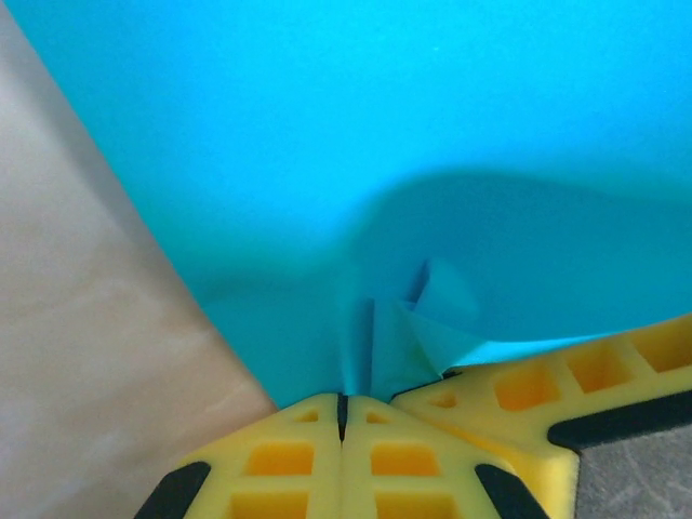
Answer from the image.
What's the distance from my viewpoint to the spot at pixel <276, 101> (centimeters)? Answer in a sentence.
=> The spot at pixel <276, 101> sits 7 centimeters from the camera.
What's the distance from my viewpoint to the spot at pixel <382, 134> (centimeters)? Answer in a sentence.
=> The spot at pixel <382, 134> sits 8 centimeters from the camera.
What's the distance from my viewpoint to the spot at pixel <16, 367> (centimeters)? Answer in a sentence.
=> The spot at pixel <16, 367> sits 6 centimeters from the camera.
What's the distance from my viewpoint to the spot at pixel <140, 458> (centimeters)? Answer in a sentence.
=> The spot at pixel <140, 458> sits 7 centimeters from the camera.
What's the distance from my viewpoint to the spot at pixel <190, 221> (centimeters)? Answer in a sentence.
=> The spot at pixel <190, 221> sits 7 centimeters from the camera.
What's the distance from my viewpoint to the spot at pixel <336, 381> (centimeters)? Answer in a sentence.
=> The spot at pixel <336, 381> sits 9 centimeters from the camera.
